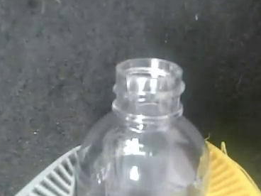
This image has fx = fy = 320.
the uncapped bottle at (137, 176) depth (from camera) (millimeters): 95
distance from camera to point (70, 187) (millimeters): 104
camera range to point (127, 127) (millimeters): 102
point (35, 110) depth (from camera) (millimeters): 123
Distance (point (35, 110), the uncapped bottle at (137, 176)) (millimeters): 50
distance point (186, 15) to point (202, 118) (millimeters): 39
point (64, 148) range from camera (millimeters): 129
